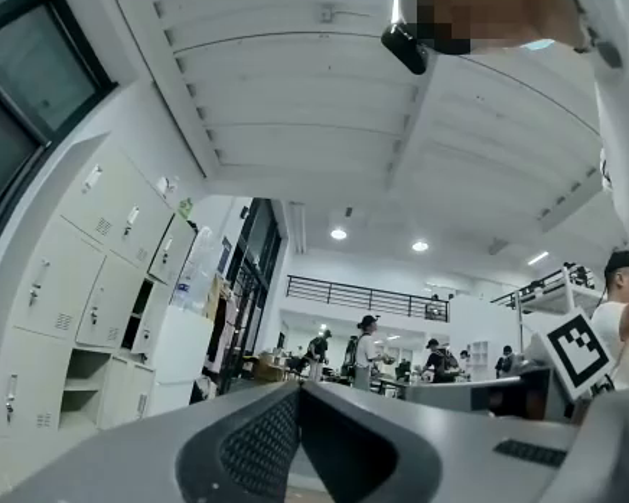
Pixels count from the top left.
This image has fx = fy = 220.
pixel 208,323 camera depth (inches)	60.5
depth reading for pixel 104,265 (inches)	29.1
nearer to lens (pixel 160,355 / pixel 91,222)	pixel 91,222
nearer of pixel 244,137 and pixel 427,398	pixel 427,398
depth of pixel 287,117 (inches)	67.0
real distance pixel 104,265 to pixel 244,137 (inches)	65.5
